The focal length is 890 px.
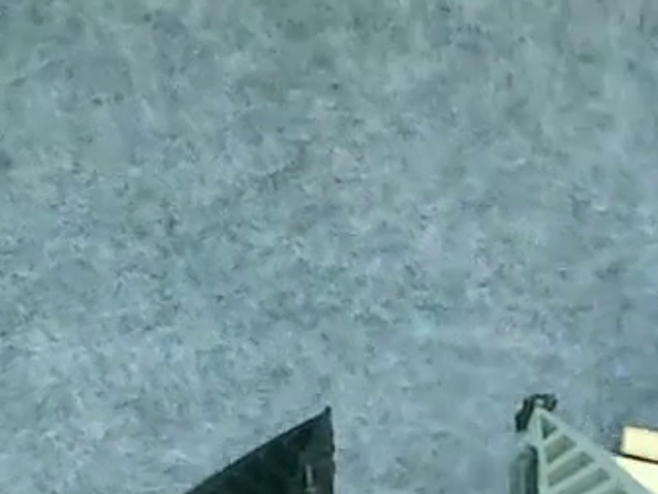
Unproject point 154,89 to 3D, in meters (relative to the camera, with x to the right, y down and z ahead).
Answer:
(-0.030, -0.027, 0.155)

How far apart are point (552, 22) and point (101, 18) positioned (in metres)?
0.076

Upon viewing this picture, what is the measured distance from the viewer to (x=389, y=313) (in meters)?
0.147

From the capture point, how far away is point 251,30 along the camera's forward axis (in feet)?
0.494

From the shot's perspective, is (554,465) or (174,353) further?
(174,353)

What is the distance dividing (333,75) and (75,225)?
53 mm

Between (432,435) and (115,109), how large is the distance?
3.07 inches

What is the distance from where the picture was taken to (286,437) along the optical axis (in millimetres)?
127

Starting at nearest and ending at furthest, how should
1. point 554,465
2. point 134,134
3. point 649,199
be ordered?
point 554,465
point 649,199
point 134,134

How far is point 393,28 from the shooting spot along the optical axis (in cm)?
14.5

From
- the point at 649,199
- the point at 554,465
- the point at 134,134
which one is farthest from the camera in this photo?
the point at 134,134

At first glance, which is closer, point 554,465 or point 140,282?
point 554,465

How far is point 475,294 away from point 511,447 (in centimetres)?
2.6

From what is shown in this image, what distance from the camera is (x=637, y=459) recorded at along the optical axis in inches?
5.39

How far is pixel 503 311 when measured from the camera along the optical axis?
14.3 cm

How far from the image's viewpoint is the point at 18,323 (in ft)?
0.539

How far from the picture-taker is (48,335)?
0.163m

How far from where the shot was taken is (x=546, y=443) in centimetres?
12.0

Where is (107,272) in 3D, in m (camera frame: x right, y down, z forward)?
(-0.039, 0.005, 0.159)

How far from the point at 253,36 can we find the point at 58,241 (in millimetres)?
50

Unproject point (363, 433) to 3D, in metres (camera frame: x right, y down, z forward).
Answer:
(0.006, 0.032, 0.150)

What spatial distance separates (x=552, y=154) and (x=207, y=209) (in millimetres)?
58

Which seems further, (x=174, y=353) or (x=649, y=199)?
(x=174, y=353)
